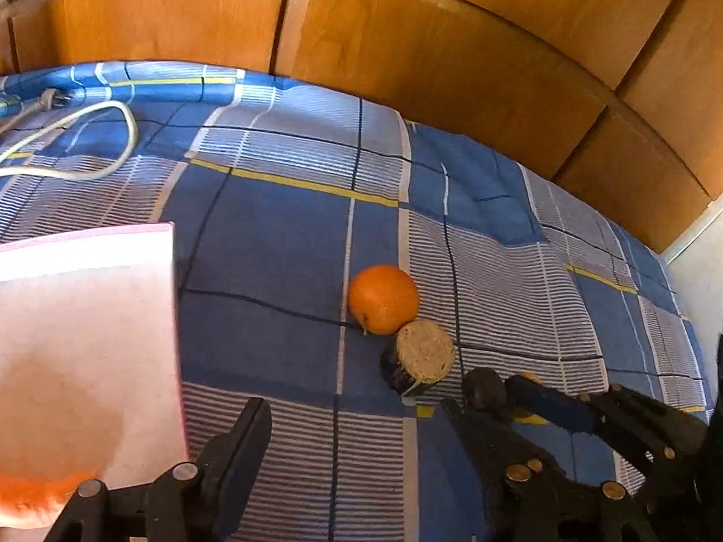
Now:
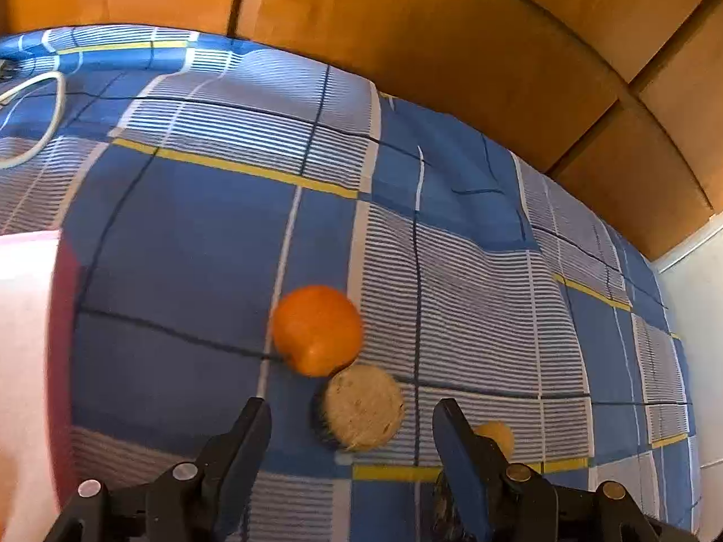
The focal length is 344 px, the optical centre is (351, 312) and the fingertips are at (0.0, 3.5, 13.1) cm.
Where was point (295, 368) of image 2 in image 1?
[369, 326]
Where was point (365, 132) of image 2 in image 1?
[399, 153]
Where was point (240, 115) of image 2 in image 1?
[296, 141]
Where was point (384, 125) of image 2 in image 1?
[413, 148]
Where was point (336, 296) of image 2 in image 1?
[396, 271]
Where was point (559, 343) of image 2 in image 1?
[572, 317]
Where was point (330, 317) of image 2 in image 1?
[393, 285]
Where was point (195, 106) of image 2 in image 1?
[257, 134]
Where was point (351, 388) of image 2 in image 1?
[414, 336]
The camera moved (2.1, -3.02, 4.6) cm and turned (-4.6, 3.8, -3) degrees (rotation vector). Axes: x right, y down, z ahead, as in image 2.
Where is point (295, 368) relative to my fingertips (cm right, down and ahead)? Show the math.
In image 1: (369, 326)
Lens distortion: small
Without the rotation = (369, 326) rotated by (4.6, -3.8, 3) degrees = (346, 299)
Shift in y = 299 − 368 = -69 px
Pixels from centre = 299 − 312 = -13 px
Depth = (focal length × move down − pixels from centre × move ahead) / shift = (344 × (-3.02) − (-13) × 4.6) / (-69) = (-1038.88 − (-59.8)) / (-69) = -979.08 / (-69) = 14.2 cm
Right of the camera = (x − centre x) × depth / focal length = (295 − 351) × 14.2 / 344 = -2.3 cm
Down from the camera = (y − centre y) × depth / focal length = (368 − 312) × 14.2 / 344 = 2.3 cm
Offset = (right, down, depth) − fingertips = (-2.3, 2.3, 14.2) − (0.0, 3.5, 13.1) = (-2.3, -1.2, 1.1) cm
Would closing now pinch that exact spot? maybe
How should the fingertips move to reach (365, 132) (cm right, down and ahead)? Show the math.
In image 1: (399, 153)
Lens distortion: too large to triangulate
Depth by eye ≈ 21.5 cm
Right of the camera ≈ 1.0 cm
Down from the camera ≈ -12.6 cm
Offset = (right, down, depth) − fingertips = (1.0, -12.6, 21.5) − (0.0, 3.5, 13.1) = (1.0, -16.1, 8.4) cm
Would closing now pinch that exact spot? no
